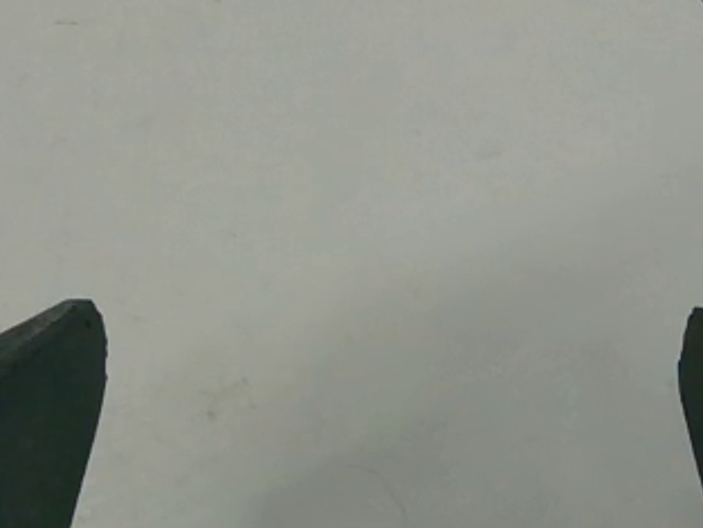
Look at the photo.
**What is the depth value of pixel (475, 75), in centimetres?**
28.8 cm

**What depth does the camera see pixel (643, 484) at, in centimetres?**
22.7 cm

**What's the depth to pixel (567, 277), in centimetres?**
25.4 cm

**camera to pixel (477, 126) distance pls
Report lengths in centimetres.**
27.9 cm

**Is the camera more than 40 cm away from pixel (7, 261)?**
no

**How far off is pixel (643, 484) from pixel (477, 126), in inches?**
4.3 in

